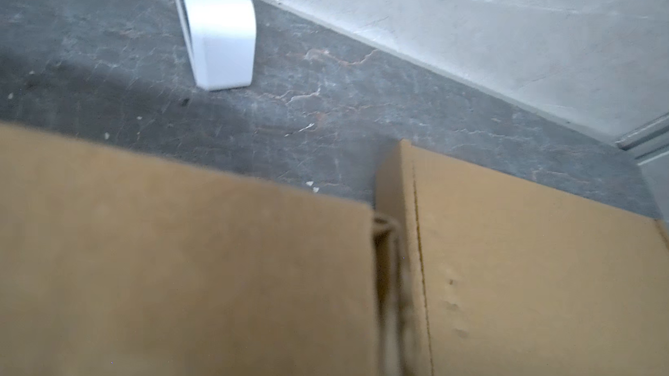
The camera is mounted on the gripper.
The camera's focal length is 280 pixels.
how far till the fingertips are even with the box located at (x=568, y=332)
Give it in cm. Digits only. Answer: 5.7
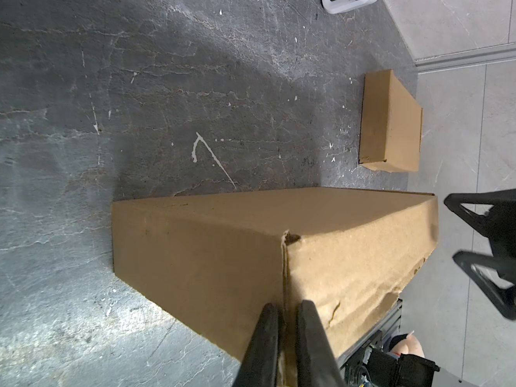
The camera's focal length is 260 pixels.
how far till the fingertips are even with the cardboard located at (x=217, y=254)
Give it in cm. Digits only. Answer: 2.3
